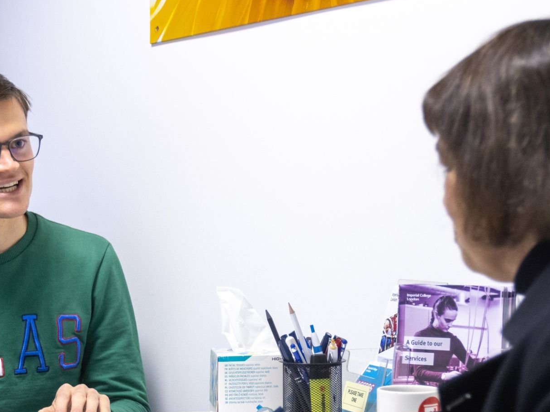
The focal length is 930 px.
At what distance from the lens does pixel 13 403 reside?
181cm

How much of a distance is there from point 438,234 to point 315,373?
387 mm

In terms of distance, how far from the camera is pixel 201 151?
1959 mm

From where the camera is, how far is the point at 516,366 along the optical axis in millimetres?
686

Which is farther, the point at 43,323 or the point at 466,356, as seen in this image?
the point at 43,323

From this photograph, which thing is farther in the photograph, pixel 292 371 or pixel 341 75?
pixel 341 75

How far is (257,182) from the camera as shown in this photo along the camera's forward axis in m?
1.85

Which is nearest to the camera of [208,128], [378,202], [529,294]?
[529,294]

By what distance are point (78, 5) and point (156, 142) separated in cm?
44

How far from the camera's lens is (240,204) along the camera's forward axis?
6.17 ft

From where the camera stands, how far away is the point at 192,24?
1.95 m

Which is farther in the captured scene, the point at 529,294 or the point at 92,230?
the point at 92,230

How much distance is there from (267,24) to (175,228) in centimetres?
48

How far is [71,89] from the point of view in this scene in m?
2.26

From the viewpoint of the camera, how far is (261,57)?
1.85 meters

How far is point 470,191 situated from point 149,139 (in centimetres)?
133

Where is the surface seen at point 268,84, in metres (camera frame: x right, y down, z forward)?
(-0.01, -0.24, 1.84)

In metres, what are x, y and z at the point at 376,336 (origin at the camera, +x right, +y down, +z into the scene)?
(0.18, 0.23, 1.64)

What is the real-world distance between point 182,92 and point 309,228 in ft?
1.48

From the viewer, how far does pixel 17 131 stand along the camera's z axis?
1884 millimetres

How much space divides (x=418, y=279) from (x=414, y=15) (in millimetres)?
454

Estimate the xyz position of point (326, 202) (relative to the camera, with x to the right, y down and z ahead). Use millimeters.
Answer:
(96, -5, 1731)

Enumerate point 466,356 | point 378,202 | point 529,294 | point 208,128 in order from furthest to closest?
point 208,128 → point 378,202 → point 466,356 → point 529,294
